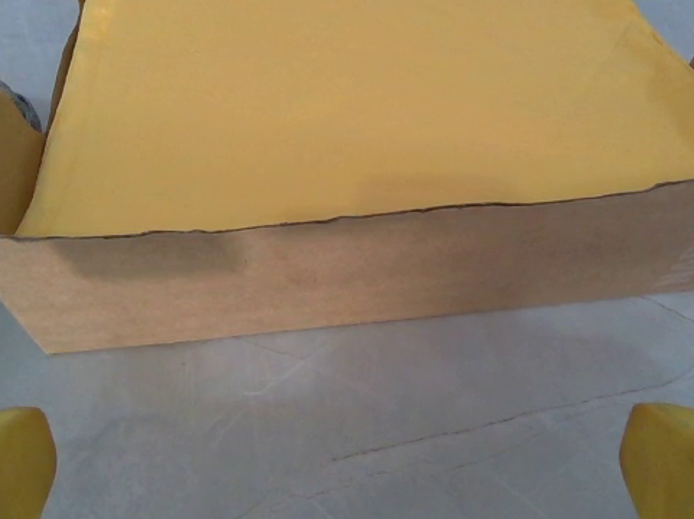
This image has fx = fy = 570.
For the jaws to reach the cardboard tray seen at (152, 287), they need to travel 4.3 centimeters left, 0.0 centimeters up and 4.6 centimeters forward.
